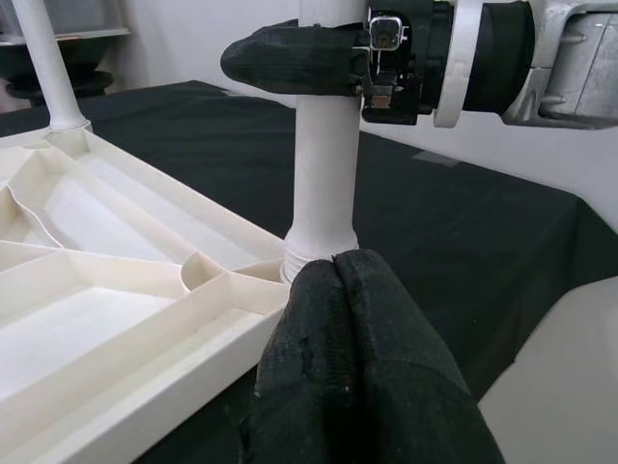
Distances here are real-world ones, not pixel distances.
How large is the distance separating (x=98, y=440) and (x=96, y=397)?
0.047 meters

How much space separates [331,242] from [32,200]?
1.003ft

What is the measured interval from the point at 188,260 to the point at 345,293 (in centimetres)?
21.1

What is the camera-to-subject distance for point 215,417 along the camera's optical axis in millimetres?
207

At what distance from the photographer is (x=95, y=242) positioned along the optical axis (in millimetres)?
331

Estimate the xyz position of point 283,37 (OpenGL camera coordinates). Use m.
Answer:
(-0.013, 0.086, -0.166)

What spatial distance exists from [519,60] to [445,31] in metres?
0.035

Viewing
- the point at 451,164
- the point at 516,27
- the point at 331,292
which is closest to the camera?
the point at 331,292

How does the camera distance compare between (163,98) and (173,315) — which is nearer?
(173,315)

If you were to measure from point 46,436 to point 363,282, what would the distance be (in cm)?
19.4

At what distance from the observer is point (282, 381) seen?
6.1 centimetres

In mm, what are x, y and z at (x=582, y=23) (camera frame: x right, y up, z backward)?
(108, 88, -160)

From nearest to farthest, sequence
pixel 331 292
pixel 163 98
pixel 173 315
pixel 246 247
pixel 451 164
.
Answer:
1. pixel 331 292
2. pixel 173 315
3. pixel 246 247
4. pixel 451 164
5. pixel 163 98

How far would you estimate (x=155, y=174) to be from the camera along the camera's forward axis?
40.4 cm

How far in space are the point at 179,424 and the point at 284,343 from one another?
168mm

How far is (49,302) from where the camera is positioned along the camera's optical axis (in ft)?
0.901

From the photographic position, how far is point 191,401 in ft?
0.665

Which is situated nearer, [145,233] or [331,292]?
[331,292]

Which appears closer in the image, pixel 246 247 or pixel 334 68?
pixel 334 68

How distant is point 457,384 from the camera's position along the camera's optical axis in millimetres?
60

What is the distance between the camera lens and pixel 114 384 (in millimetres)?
214

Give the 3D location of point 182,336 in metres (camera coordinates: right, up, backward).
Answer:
(-0.078, -0.056, -0.238)

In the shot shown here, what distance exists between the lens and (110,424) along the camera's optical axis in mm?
171
